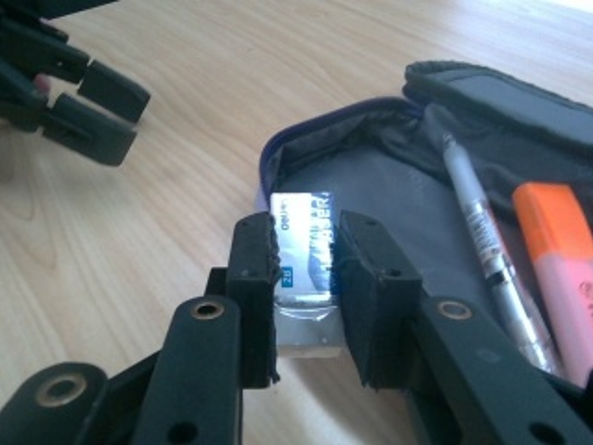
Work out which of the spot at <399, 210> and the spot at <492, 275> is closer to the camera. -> The spot at <492, 275>
